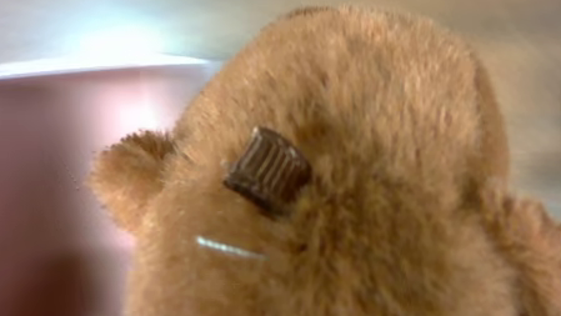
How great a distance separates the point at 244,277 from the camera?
65 mm

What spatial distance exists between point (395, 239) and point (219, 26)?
24.6cm

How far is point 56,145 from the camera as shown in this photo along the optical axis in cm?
32.5

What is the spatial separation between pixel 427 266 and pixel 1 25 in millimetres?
388

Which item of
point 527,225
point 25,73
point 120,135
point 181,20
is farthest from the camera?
point 120,135

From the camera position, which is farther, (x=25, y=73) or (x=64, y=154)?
(x=64, y=154)

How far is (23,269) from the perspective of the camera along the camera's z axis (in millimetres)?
309

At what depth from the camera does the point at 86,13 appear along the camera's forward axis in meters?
0.310

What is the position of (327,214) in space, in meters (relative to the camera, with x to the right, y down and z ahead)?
(0.008, 0.009, 0.068)

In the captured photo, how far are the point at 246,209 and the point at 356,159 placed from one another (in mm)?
21

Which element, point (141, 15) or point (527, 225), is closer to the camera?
point (527, 225)

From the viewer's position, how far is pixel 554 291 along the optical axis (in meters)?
0.061

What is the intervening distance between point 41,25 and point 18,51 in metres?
0.031

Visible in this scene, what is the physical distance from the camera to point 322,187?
7.0 centimetres

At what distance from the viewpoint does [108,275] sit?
336mm

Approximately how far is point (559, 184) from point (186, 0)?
0.880ft

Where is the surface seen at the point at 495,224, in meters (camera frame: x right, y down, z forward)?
(0.036, 0.011, 0.065)

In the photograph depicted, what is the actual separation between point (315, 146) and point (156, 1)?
260 millimetres

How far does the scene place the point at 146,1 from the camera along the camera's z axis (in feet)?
0.961

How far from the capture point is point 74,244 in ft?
1.105

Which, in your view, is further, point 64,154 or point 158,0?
point 64,154

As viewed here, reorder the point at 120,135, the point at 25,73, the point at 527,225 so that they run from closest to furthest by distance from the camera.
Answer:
the point at 527,225
the point at 25,73
the point at 120,135

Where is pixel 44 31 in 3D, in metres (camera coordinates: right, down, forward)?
(-0.182, -0.098, 0.324)
